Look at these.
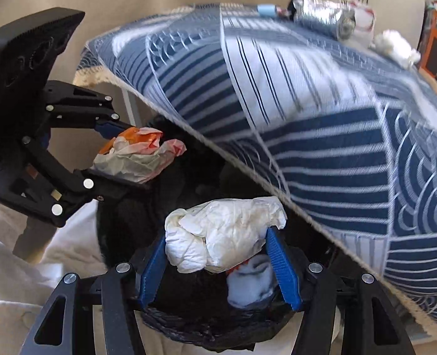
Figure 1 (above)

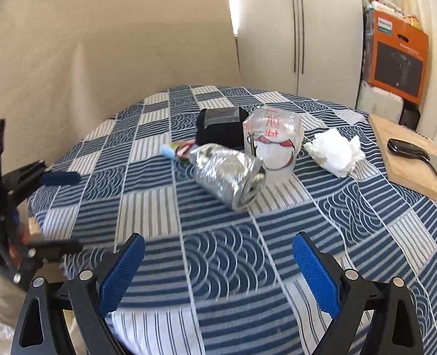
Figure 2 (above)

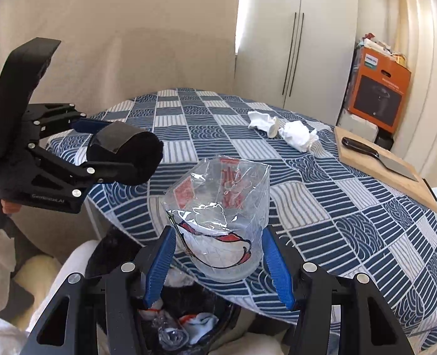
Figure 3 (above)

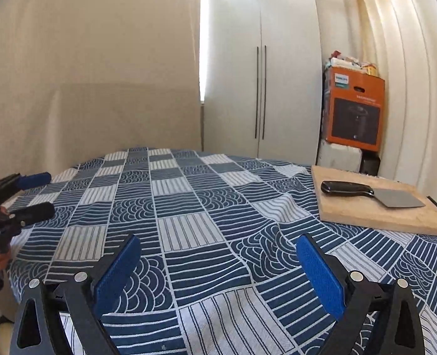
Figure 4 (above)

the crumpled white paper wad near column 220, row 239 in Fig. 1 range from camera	4.0 in
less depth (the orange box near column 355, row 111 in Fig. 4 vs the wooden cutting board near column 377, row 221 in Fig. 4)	the wooden cutting board
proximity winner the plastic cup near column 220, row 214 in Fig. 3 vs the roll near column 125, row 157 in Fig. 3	the plastic cup
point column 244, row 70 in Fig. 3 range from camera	60.4 in
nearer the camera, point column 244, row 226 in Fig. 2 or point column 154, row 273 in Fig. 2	point column 154, row 273 in Fig. 2
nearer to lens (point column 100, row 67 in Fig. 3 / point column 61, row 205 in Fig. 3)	point column 61, row 205 in Fig. 3
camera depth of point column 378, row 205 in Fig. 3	10.0 in
